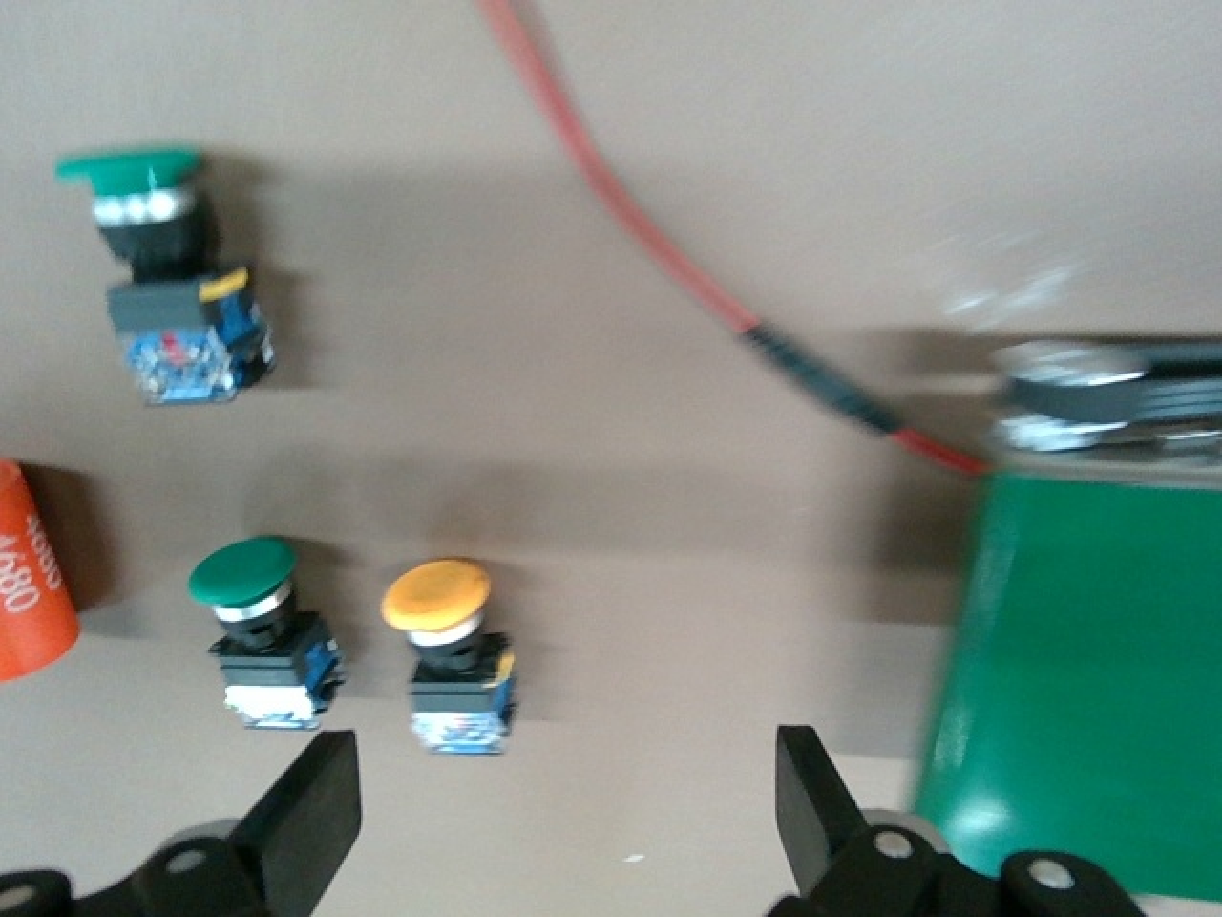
Q: Which side should I shove the green button located at (239,574) from, right or left, so it slides out of the frame across the closer side edge? Format: JSON
A: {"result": "right"}
Q: Scanning the photo from top to bottom, do you reach the green-capped button located at (117,172) after the yellow button located at (434,597)? Format: JSON
A: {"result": "no"}
Q: A cursor meant for the green button located at (239,574) was placed on the yellow button located at (434,597) by mistake. Which direction, as seen in this photo, corrects it: left or right? Format: JSON
A: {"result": "left"}
Q: If someone said the green-capped button located at (117,172) is to the right of the yellow button located at (434,597) in this photo, would they be right? Format: JSON
A: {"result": "no"}
